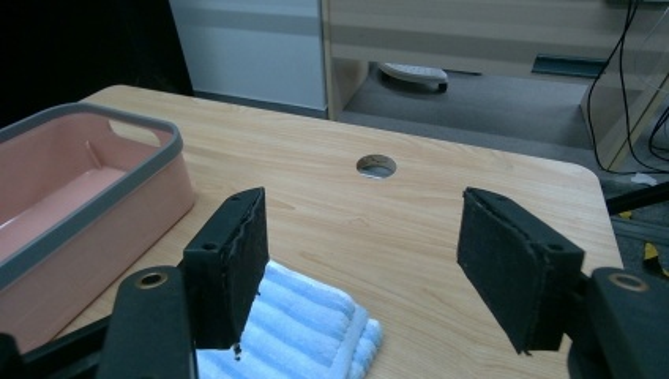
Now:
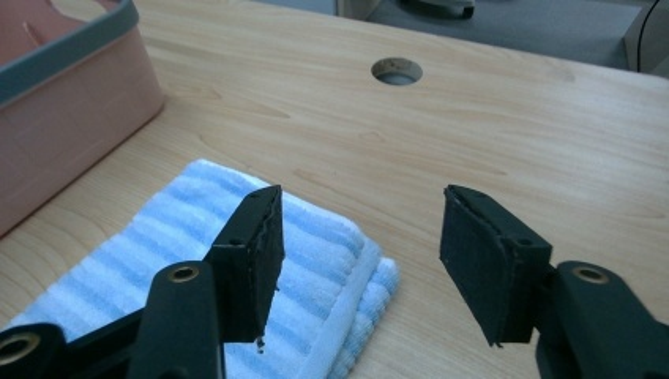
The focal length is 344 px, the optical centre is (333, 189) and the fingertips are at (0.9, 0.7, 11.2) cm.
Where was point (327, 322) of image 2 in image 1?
[331, 369]
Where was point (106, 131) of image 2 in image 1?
[154, 227]
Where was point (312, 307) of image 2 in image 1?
[320, 359]
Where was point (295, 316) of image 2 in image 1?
[307, 366]
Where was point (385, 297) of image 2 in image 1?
[372, 349]
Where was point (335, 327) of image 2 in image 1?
[337, 372]
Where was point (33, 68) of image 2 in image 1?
[118, 191]
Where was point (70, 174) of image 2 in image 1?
[126, 263]
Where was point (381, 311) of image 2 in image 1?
[369, 360]
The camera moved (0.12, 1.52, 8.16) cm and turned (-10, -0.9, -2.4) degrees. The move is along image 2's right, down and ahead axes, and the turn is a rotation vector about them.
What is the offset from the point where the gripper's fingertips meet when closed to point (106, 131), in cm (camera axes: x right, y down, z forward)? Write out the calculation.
Match in image 1: (154, 227)
Lens distortion: small
Without the rotation = (154, 227) rotated by (10, 0.9, 2.4) degrees = (161, 159)
Disparity in x = 161 - 106 = 55 px
Pixels from centre = 161 - 333 = -172 px
Depth = (focal length * move right - pixels from centre * move ahead) / disparity = (344 * 0.12 - (-172) * 8.16) / 55 = (41.28 - (-1403.52)) / 55 = 1444.8 / 55 = 26.3 cm
Right of the camera ~ -17.6 cm
Down from the camera ~ -4.4 cm
From the fingertips = (right, down, depth) - fingertips = (-17.6, -4.4, 26.3) - (0.9, 0.7, 11.2) = (-18.5, -5.1, 15.1) cm
Would the fingertips close on that exact spot? no
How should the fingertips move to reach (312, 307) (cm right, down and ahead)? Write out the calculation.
Match in image 1: (320, 359)
Lens distortion: small
Without the rotation = (320, 359) rotated by (10, 0.9, 2.4) degrees = (321, 289)
Disparity in y = 289 - 307 = -18 px
Pixels from centre = 289 - 189 = 100 px
Depth = (focal length * move down - pixels from centre * move ahead) / disparity = (344 * 1.52 - 100 * 8.16) / (-18) = (522.88 - 816) / (-18) = -293.12 / (-18) = 16.3 cm
Right of the camera = (x - centre x) * depth / focal length = (312 - 333) * 16.3 / 344 = -1.0 cm
Down from the camera = (y - centre y) * depth / focal length = (307 - 189) * 16.3 / 344 = 5.6 cm
From the fingertips = (right, down, depth) - fingertips = (-1.0, 5.6, 16.3) - (0.9, 0.7, 11.2) = (-1.9, 4.9, 5.1) cm
Would the fingertips close on that exact spot? no
